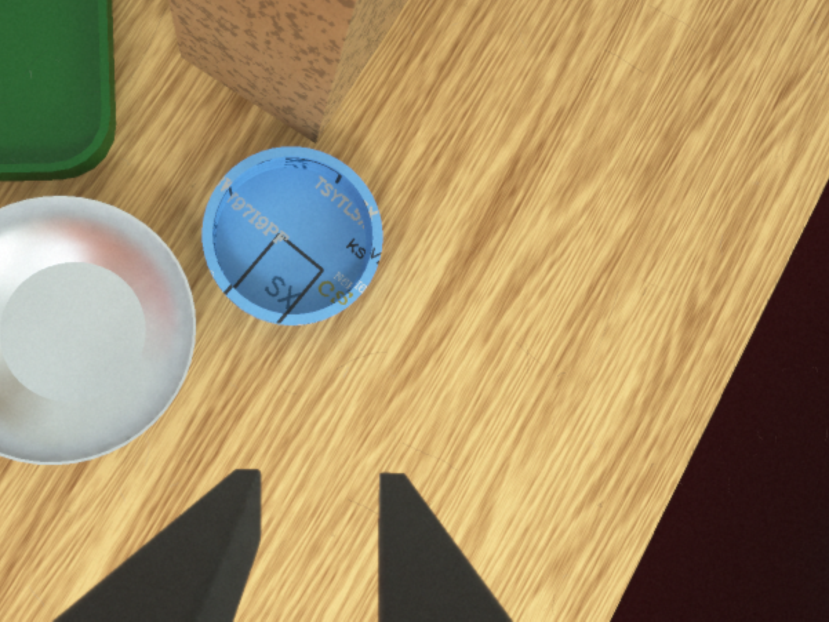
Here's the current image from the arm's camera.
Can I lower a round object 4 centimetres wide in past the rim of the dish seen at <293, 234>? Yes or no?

yes

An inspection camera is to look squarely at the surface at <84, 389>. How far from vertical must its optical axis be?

0°

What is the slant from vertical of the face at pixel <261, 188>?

90°

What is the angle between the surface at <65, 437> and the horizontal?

43°

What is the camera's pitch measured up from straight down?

13°

